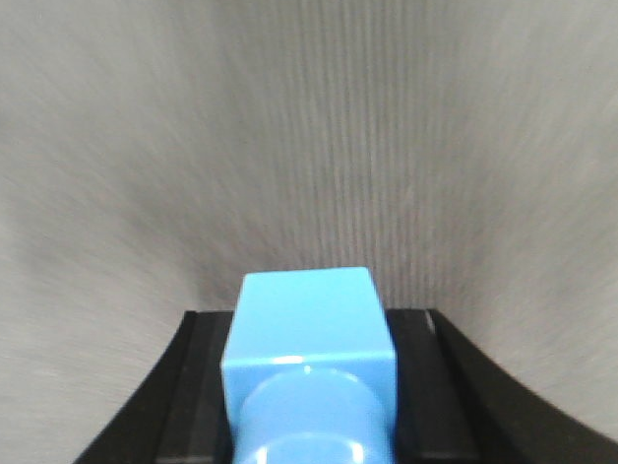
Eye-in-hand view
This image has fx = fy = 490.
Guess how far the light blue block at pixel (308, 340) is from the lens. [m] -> 0.087
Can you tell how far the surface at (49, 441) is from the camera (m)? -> 0.162
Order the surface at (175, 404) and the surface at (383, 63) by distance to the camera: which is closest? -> surface at (175, 404)
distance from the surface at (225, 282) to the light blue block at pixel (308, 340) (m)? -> 0.060
